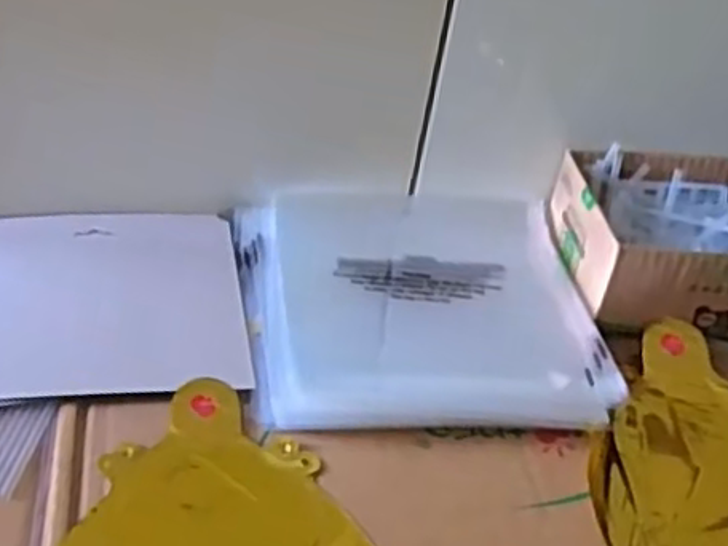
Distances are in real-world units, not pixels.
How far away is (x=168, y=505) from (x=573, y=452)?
0.795 feet

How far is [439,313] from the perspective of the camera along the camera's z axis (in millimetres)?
651

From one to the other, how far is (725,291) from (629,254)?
74mm

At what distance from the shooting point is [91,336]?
0.606m

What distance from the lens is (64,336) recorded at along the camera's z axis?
1.974 ft

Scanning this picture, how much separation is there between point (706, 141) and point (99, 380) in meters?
0.508

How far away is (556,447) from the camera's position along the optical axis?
594 millimetres

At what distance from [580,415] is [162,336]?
0.264 meters

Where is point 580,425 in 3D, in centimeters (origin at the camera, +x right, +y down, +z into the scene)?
(12.9, 9.3, 60.0)

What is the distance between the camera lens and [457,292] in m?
0.670

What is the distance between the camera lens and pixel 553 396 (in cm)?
60.8

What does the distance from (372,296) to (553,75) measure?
231mm

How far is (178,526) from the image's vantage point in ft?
1.672

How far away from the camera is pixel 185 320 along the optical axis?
626 mm

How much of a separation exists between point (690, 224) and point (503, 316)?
0.173 meters

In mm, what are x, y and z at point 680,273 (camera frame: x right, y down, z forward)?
(203, 2, 655)

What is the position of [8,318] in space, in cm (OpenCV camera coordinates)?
(-23.0, 3.0, 60.7)

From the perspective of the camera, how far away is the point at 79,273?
650 millimetres
